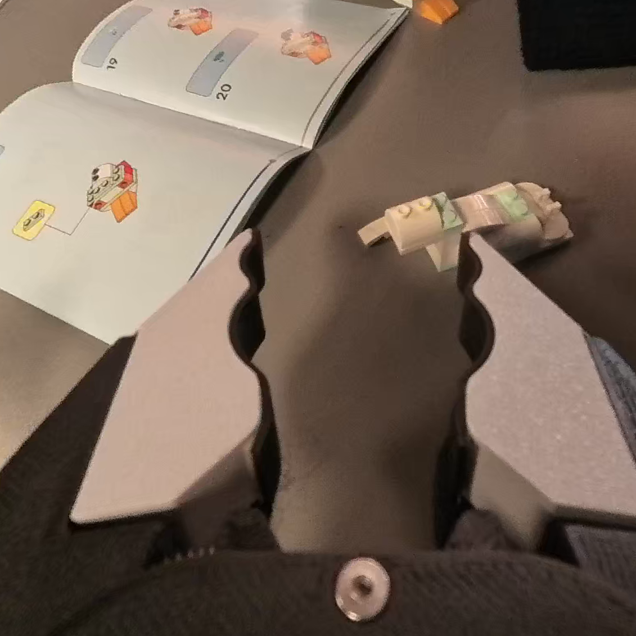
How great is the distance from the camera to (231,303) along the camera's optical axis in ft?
0.34

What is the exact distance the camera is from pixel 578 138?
19.6cm

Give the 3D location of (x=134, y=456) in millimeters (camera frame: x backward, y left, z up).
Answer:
(-74, 27, -20)

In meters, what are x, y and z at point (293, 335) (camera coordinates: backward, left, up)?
(-0.182, 0.009, -0.006)

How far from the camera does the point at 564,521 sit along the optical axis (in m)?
0.06

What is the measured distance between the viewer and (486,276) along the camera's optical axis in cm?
10.6

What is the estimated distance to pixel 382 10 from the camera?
264 millimetres

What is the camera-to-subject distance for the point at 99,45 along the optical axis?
0.28 metres

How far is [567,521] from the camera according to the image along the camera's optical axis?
0.199ft

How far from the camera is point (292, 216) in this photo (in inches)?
8.20

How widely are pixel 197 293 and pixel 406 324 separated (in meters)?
0.09

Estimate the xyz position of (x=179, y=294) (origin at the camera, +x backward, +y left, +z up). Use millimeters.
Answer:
(-107, 31, 6)

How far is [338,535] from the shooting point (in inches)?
5.85
